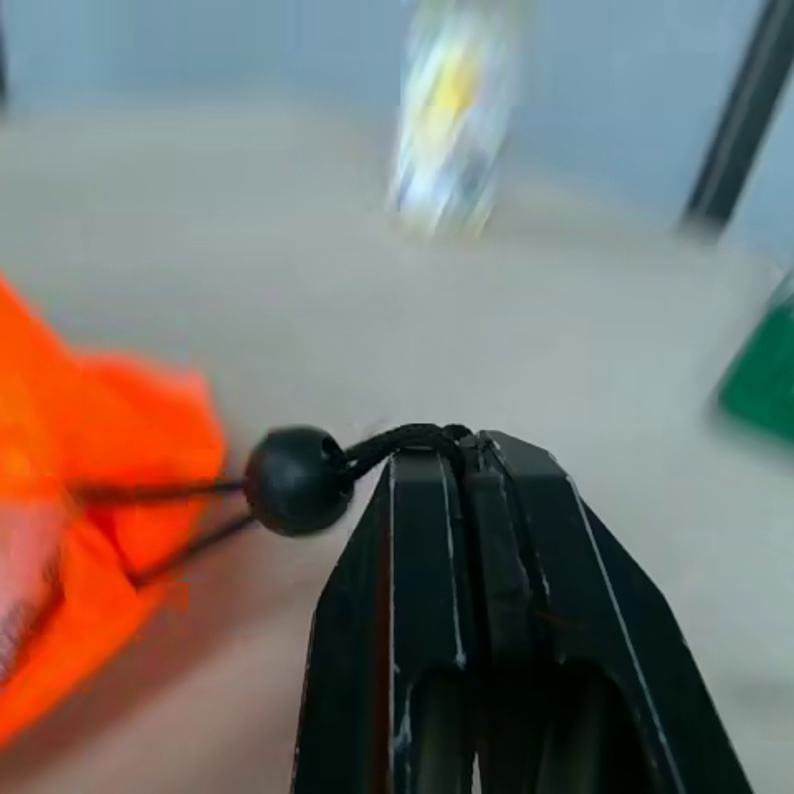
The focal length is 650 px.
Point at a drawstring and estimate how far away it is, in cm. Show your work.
Location: (298, 478)
Edge pixels: (264, 438), (291, 534)
Span in the image = √((291 - 264)² + (534 - 438)²) = 100 px
True span ≈ 1.4 cm
Distance from the camera = focal length · true span / span in the image = 650 · 1.4 / 100 = 9.1 cm
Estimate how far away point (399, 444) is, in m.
0.093
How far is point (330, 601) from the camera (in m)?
0.065
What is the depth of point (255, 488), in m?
0.095
